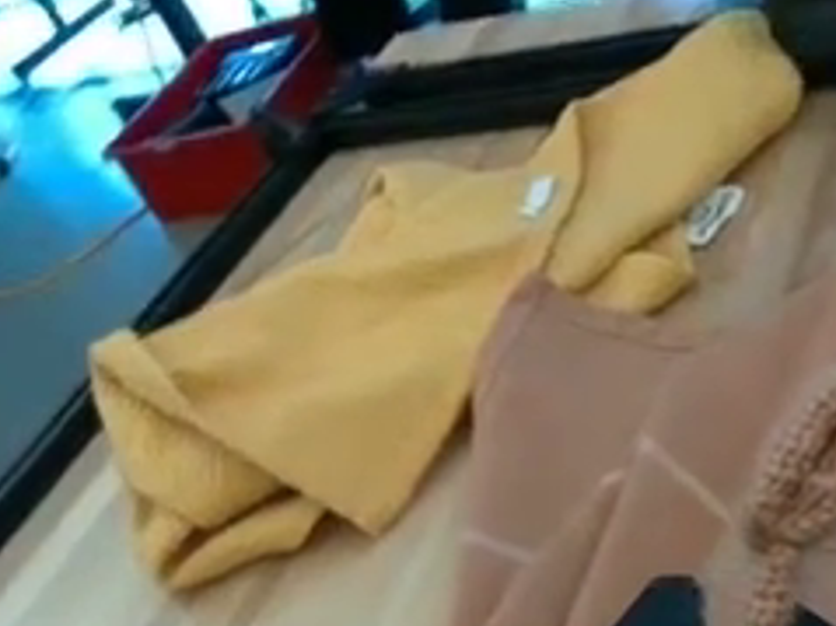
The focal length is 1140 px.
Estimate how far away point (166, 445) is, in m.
0.523
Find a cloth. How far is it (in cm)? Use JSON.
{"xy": [281, 403], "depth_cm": 52.0}
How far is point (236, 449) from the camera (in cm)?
50.3
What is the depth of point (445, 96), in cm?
80.3
